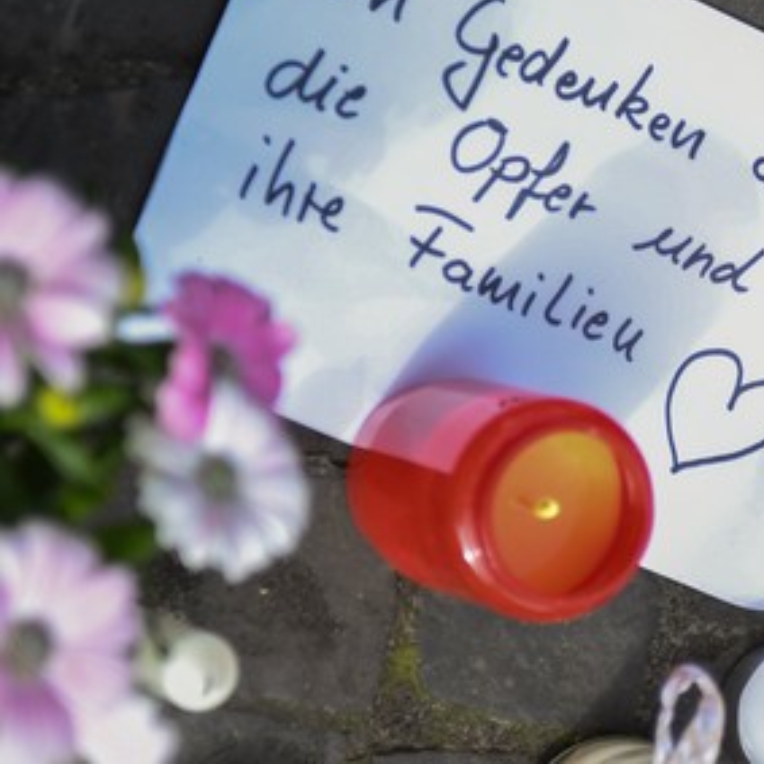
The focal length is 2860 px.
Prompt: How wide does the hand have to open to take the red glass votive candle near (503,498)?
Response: 2.3 in.

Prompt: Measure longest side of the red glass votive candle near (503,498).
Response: 3.3 in.

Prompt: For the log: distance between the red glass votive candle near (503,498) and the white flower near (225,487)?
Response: 5.8 in.

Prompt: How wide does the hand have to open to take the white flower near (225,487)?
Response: 1.6 in.

